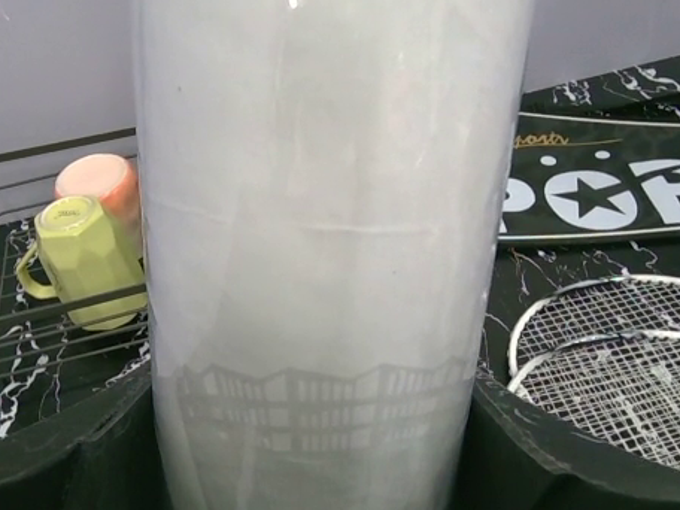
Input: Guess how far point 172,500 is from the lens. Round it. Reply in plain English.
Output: The distance from the camera to point 172,500 is 10 cm.
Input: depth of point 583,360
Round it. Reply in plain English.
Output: Measured from the camera, point 583,360 is 52 cm away.
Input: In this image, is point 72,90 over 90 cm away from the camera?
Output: no
